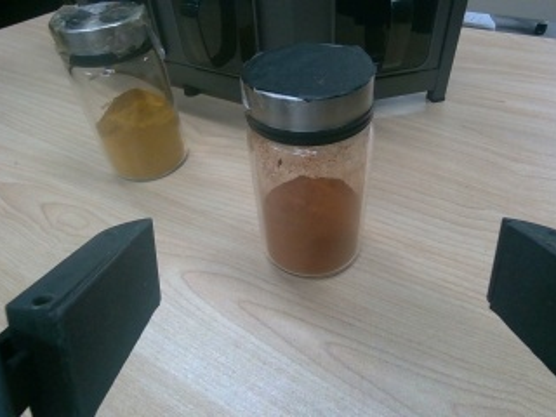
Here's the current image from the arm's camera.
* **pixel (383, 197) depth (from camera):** 9.9 inches.
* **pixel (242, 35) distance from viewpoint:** 11.1 inches.
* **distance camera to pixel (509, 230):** 3.4 inches.
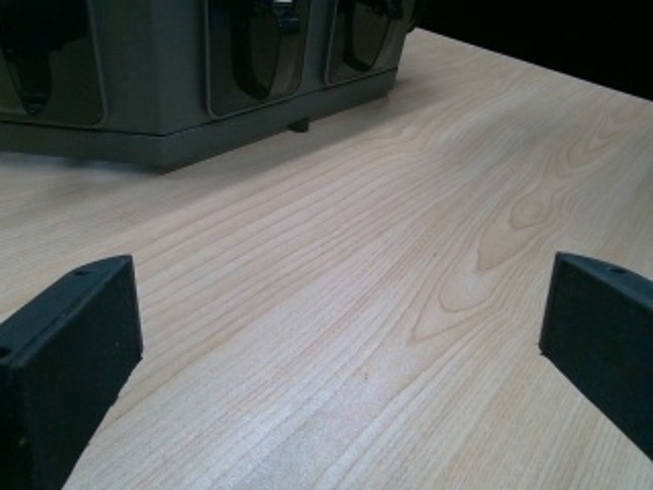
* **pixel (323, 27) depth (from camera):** 12.2 inches.
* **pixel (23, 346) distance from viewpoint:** 2.4 inches.
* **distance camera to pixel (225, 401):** 6.5 inches.
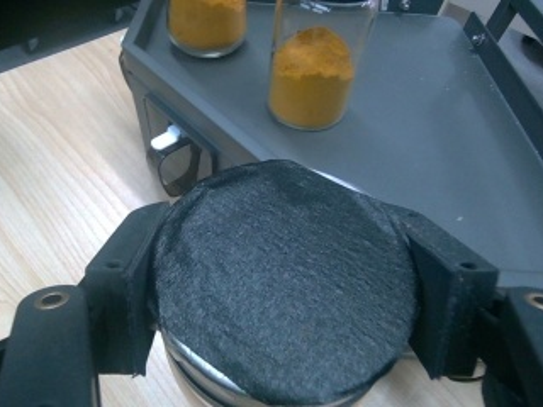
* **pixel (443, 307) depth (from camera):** 2.9 inches.
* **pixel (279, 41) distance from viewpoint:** 9.2 inches.
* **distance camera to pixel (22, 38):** 50.5 inches.
